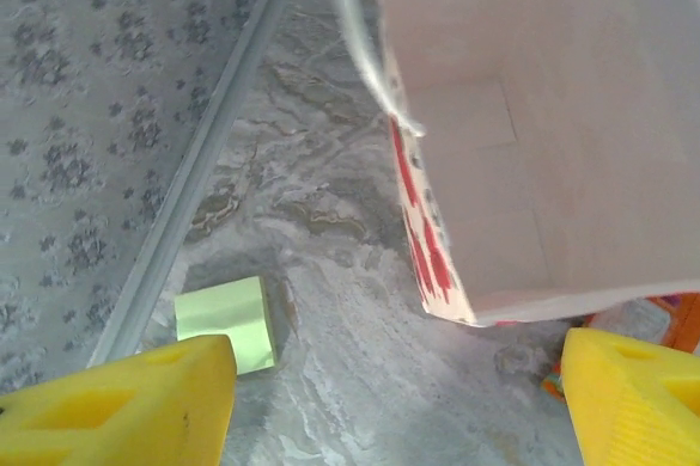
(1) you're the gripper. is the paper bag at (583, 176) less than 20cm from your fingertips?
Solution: No.
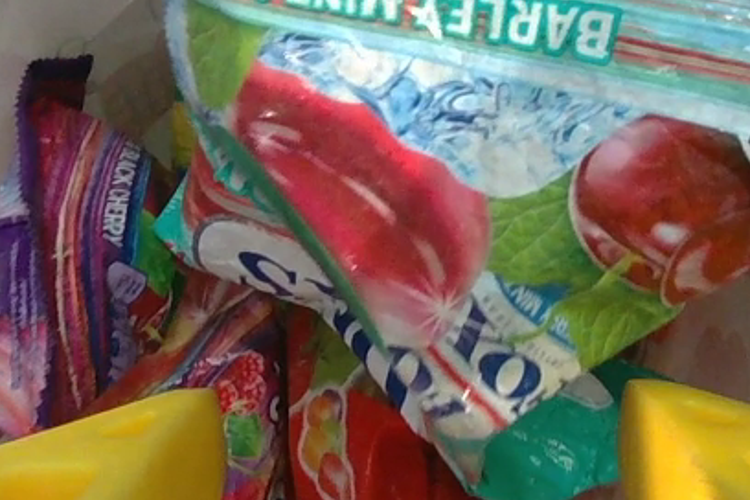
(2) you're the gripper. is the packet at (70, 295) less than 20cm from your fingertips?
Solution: Yes.
